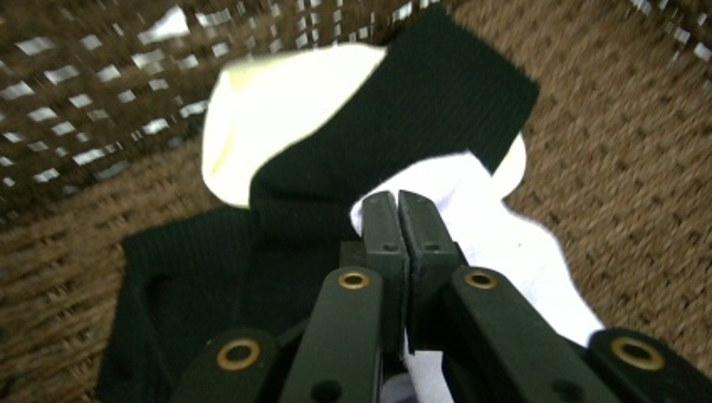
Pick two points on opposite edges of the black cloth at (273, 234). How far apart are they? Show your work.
Actual size ≈ 22.0 cm
Edges: (102, 365), (505, 59)
Size in the image = √((505 − 102)² + (365 − 59)²) = 506 px
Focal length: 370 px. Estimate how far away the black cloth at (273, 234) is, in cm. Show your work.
Depth = focal length × actual size / size in the image = 370 × 22.0 / 506 = 16.1 cm
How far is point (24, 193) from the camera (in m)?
0.161
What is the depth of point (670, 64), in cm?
20.7
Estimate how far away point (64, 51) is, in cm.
12.4
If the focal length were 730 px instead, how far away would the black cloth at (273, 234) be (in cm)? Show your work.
Depth = focal length × actual size / size in the image = 730 × 22.0 / 506 = 31.7 cm
